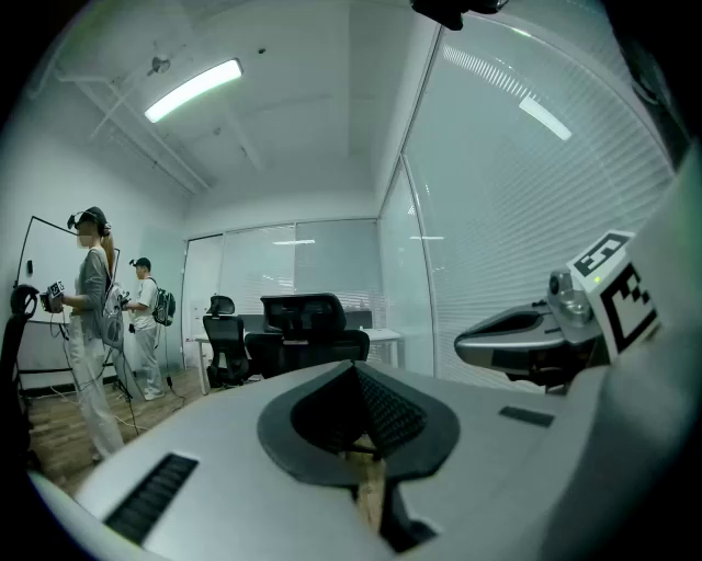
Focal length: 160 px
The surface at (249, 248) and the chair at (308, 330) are 2.38 m apart.
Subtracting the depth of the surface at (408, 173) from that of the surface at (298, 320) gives -0.66 m.
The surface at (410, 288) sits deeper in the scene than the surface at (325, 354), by 0.82 m.
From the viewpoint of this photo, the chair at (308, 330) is 0.62 m away.
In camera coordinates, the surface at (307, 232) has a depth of 2.46 m.
